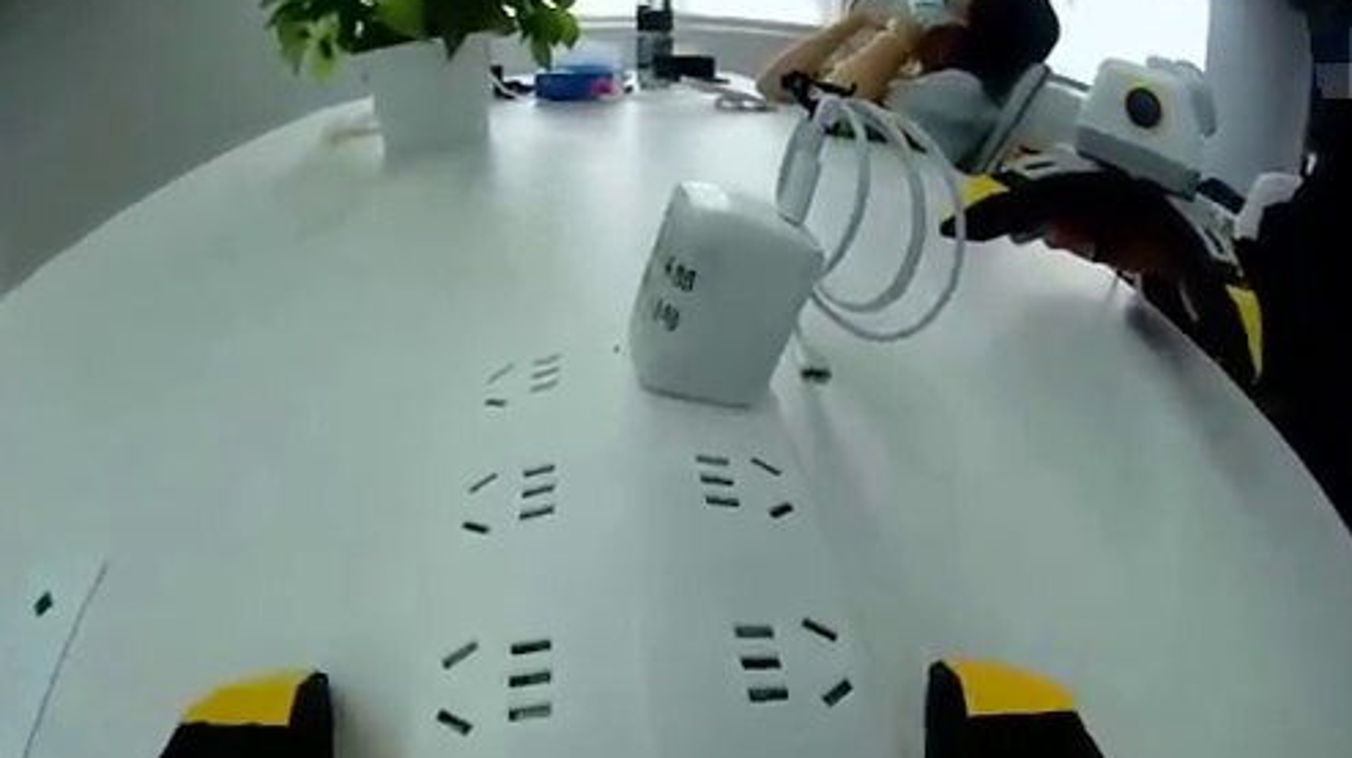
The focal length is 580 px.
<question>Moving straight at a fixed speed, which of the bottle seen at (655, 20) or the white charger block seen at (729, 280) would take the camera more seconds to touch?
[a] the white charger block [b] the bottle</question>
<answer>[b] the bottle</answer>
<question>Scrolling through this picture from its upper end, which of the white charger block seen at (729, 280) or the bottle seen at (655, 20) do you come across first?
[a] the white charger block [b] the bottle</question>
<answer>[b] the bottle</answer>
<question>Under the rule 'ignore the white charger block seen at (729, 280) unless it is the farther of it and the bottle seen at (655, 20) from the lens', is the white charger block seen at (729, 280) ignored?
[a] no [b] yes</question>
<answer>[b] yes</answer>
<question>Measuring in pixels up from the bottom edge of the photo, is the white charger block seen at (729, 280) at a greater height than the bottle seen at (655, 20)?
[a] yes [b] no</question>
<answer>[b] no</answer>
